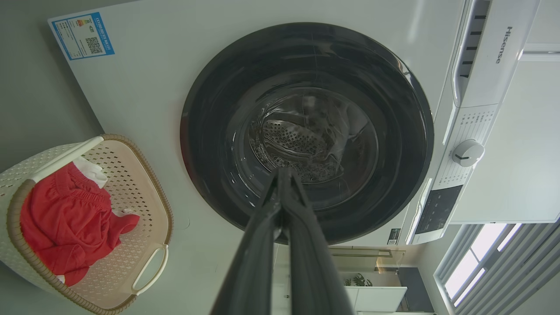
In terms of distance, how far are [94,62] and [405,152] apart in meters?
0.62

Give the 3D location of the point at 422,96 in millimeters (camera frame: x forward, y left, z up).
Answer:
(344, -235, 117)

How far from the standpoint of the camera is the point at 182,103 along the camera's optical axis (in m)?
0.42

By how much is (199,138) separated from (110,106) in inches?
8.46

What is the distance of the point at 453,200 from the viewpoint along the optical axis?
1.709ft

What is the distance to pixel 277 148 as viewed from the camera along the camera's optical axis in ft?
1.68

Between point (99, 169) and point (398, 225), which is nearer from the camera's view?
point (99, 169)

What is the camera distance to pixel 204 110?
39.8cm

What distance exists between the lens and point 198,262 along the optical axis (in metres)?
0.94

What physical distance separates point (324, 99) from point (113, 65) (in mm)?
411

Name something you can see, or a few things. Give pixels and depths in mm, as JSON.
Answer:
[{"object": "laundry basket", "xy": [131, 183], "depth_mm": 465}]

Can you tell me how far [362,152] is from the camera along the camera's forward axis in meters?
0.44

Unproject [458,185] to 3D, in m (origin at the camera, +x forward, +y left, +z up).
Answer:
(0.497, -0.427, -0.044)

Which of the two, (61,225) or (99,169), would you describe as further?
(99,169)

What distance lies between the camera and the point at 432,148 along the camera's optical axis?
0.37 metres

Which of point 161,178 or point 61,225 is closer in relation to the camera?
point 61,225

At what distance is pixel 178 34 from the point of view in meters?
0.36

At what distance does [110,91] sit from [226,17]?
0.29 meters
